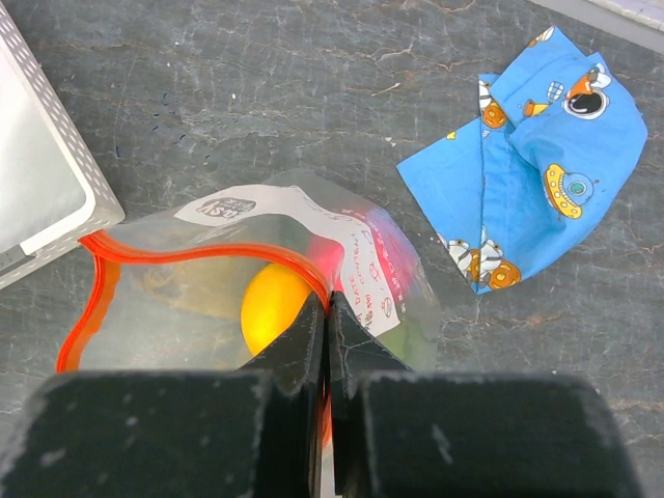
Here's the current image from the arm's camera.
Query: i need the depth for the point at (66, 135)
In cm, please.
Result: Roughly 32.5 cm.
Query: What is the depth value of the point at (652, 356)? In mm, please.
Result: I'd say 415 mm.
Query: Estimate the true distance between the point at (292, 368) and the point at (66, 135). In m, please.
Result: The distance is about 0.341 m.
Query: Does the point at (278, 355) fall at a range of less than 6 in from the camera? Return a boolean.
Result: true
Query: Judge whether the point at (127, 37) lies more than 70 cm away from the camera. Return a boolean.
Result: false
